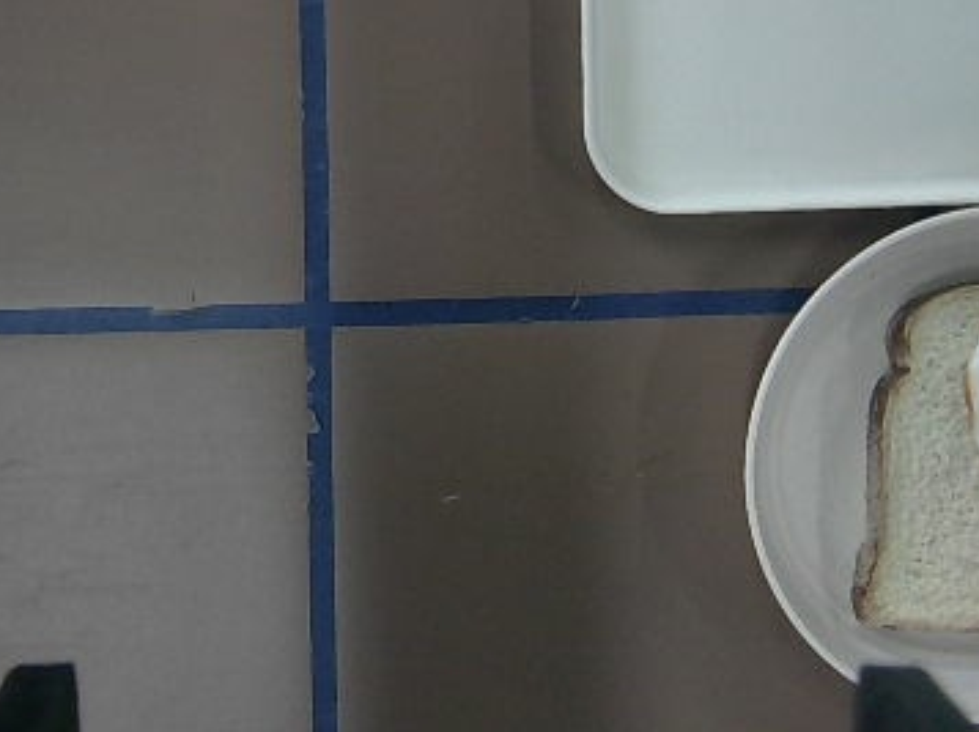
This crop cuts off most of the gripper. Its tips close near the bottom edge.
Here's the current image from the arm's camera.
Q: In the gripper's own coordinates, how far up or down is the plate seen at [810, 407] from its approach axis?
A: 4.6 cm down
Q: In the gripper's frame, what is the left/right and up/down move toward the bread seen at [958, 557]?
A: 21.5 cm right and 10.0 cm down
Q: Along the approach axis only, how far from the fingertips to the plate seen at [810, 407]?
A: 33.5 cm
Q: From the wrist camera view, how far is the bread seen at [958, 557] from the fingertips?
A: 39.7 cm
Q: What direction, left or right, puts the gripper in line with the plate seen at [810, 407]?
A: right
